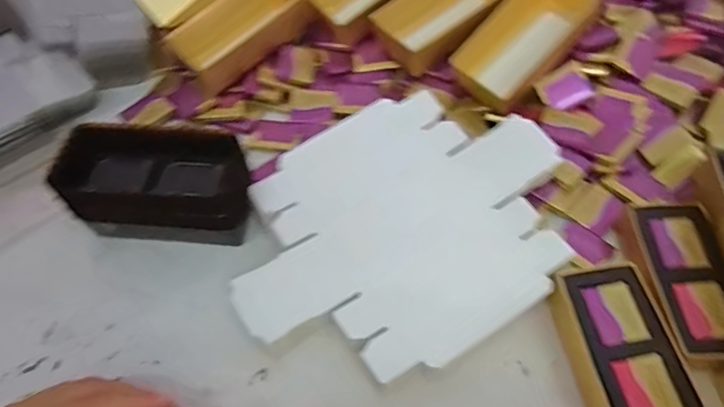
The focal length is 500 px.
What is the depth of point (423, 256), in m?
0.346
